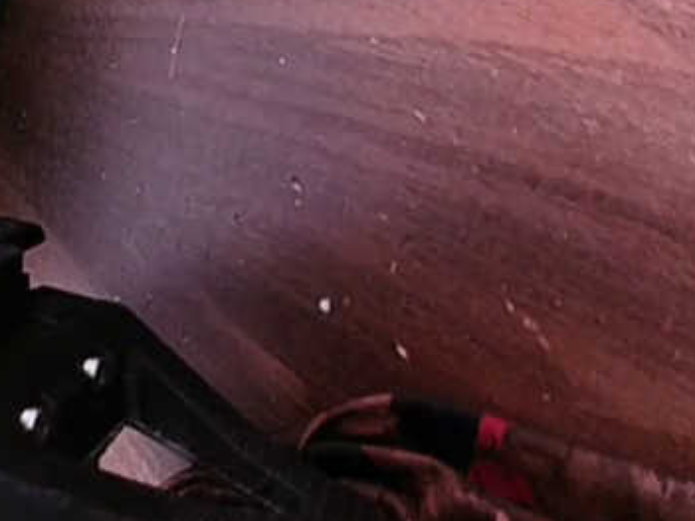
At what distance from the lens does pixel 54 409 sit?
0.107 m

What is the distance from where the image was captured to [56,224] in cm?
23.5

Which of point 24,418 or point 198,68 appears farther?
point 198,68

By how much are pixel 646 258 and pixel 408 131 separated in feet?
0.173

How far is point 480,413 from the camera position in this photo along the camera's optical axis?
0.395ft

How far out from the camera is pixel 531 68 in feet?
0.369

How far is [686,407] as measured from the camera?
0.314 ft

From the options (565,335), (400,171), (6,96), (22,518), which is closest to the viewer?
(22,518)

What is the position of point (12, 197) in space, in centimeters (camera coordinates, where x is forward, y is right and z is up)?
(26.7, -14.4, 2.9)

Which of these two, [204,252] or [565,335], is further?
[204,252]

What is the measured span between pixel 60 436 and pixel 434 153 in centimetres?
8.6

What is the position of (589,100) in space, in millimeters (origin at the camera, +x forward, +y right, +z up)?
(106, 41, 27)

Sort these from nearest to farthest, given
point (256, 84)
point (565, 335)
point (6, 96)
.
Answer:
1. point (565, 335)
2. point (256, 84)
3. point (6, 96)

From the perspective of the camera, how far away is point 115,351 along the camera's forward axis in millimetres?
127

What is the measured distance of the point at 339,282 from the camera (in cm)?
14.4

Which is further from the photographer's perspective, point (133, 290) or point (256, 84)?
point (133, 290)

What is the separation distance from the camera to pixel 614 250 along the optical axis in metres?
0.104

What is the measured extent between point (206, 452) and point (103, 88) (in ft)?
0.464

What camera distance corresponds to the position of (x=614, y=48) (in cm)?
10.2

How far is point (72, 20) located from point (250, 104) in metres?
0.113

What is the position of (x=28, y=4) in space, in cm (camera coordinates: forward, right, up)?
(25.5, -13.5, 11.4)

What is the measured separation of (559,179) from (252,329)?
85mm
